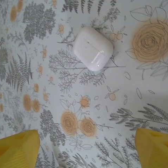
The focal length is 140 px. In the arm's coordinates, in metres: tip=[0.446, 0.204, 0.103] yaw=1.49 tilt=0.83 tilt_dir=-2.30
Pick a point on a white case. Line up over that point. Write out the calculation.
White case: pixel (93, 48)
Spot straight below the gripper: (135, 115)
Error right in the picture ≈ -0.041 m
Error up in the picture ≈ 0.081 m
Picture right, in the arm's axes = (cos(yaw), sin(yaw)) = (cos(1.49), sin(1.49)) = (0.081, 0.997)
Picture up, in the arm's axes = (-sin(yaw), cos(yaw)) = (-0.997, 0.081)
Move = error right × picture right + error up × picture up = -0.041 × (0.081, 0.997) + 0.081 × (-0.997, 0.081) = (-0.084, -0.034) m
Goal = tip + move = (0.446, 0.204) + (-0.084, -0.034) = (0.362, 0.170) m
Length of the move = √((-0.084)² + (-0.034)²) = 0.091 m
Lined up before the move (within 0.02 m)? 0.091 ≥ 0.02, so no
